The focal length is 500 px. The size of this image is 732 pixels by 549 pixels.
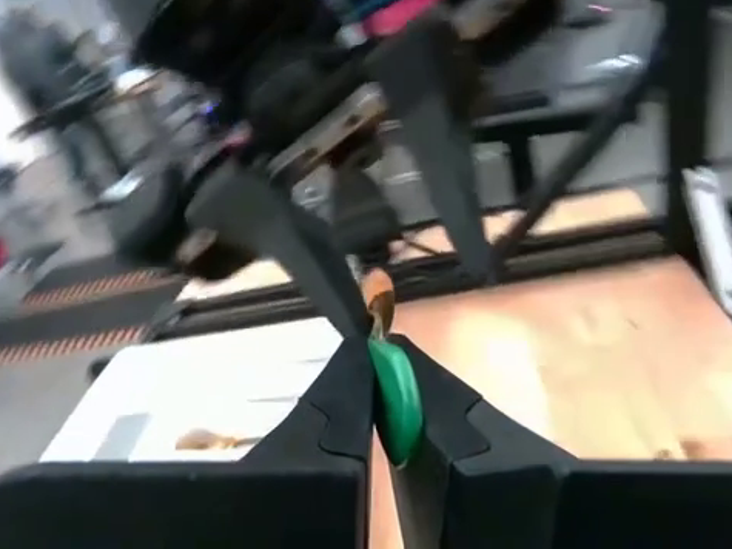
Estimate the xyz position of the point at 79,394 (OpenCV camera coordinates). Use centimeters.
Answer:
(-134.1, 56.0, 223.3)

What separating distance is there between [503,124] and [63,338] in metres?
2.737

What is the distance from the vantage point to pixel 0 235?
11.468ft

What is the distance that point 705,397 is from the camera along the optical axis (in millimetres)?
449

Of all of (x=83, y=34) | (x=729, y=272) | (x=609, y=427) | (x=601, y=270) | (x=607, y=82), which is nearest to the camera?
(x=609, y=427)

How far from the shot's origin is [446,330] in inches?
23.99

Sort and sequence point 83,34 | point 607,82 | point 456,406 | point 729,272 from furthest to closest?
1. point 83,34
2. point 607,82
3. point 729,272
4. point 456,406

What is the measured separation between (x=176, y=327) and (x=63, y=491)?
0.780 m

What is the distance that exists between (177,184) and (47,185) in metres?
4.495

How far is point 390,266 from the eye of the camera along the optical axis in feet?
2.353

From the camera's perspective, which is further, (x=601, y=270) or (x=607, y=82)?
(x=607, y=82)

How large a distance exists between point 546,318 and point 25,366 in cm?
290.2

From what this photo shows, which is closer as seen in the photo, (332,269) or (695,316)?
(332,269)

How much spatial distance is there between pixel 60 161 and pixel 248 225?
4514 millimetres

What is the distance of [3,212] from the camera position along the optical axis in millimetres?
3671

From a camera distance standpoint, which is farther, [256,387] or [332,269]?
[256,387]

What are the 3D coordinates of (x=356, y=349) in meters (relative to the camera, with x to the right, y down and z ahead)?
(-0.002, 0.015, 0.098)

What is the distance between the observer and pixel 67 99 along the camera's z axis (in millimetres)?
3737

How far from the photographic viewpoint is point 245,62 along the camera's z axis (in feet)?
0.594

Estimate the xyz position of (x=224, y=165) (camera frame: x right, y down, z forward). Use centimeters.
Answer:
(-5.2, -4.0, 17.9)

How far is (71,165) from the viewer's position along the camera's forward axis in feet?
12.834

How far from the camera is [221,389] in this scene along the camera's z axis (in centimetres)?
59.8

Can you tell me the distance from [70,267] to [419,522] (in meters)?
4.203
